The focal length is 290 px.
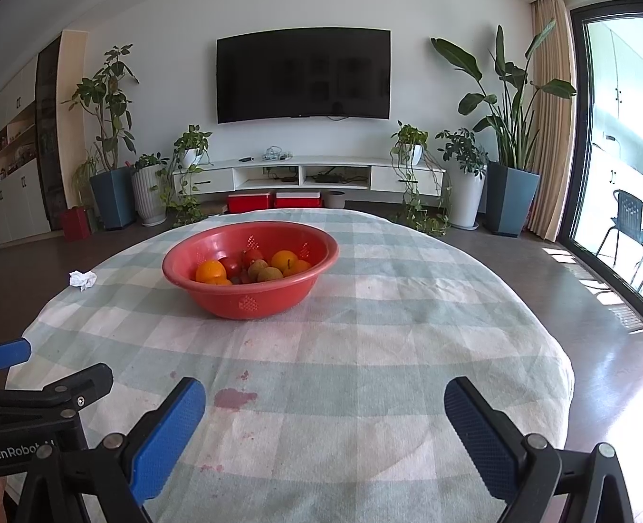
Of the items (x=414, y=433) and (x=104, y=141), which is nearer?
(x=414, y=433)

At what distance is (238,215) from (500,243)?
6.368 feet

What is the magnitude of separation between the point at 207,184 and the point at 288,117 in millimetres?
822

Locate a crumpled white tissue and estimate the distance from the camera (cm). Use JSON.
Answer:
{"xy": [81, 279], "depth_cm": 34.2}

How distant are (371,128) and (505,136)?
105.2 cm

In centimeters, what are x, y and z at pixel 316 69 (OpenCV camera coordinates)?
(-3.9, -150.0, 190.6)

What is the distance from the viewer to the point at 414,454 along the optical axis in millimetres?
151

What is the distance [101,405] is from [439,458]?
0.888 ft

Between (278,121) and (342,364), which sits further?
(278,121)

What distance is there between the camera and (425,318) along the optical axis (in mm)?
288

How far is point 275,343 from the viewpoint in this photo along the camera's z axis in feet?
0.85

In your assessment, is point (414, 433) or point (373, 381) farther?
point (373, 381)

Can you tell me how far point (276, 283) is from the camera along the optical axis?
0.793ft

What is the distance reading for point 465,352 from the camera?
0.776 feet

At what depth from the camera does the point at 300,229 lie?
38.2 centimetres

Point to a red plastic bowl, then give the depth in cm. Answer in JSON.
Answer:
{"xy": [247, 303], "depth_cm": 25.9}

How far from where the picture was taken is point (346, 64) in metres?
1.88

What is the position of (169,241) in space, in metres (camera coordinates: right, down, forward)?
(-0.292, -0.046, 0.508)

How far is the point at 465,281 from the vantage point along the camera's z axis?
0.36 meters
